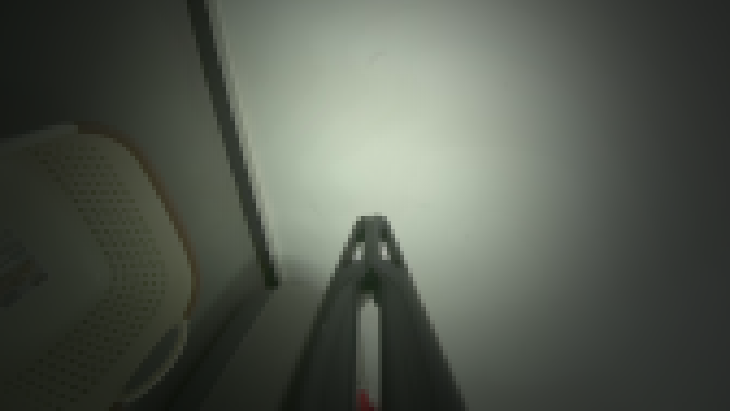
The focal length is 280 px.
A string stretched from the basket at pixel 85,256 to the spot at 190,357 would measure 0.282 m.
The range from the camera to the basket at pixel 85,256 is 0.307 m.
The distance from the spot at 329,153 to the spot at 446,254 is 0.281 m.
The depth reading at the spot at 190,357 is 0.495 m.
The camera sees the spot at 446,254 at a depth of 0.515 m.
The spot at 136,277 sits 0.331 m from the camera.
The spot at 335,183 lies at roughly 0.513 m from the camera.
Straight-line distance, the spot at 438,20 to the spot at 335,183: 0.293 m.
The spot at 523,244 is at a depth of 0.464 m.
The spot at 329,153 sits 0.487 m from the camera.
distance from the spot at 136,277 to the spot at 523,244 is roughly 0.564 m
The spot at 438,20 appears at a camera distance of 0.355 m.
